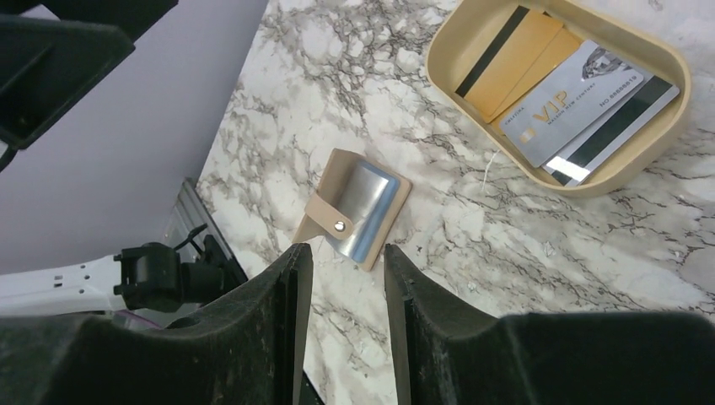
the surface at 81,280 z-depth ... 18.2 in
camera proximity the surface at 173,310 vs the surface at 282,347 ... the surface at 282,347
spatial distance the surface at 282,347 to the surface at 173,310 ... 19.8 in
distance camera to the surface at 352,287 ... 15.7 in
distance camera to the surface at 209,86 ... 27.8 in
